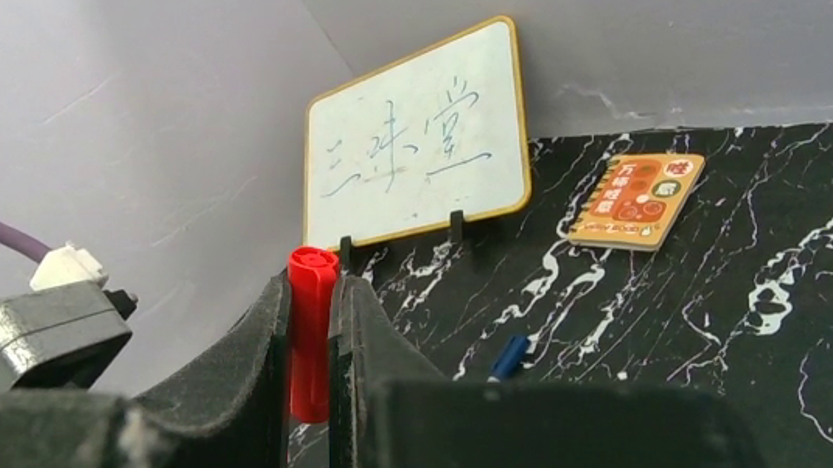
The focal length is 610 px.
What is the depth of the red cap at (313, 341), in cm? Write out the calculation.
Physical size ≈ 4.2 cm
Endpoints: (313, 247), (313, 422)
Apparent size = 422 - 247 = 175 px
Distance from the camera = focal length * physical size / apparent size = 610 * 4.2 / 175 = 14.6 cm
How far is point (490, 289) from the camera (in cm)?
54.2
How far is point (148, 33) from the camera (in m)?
0.734
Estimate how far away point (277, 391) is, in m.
0.084
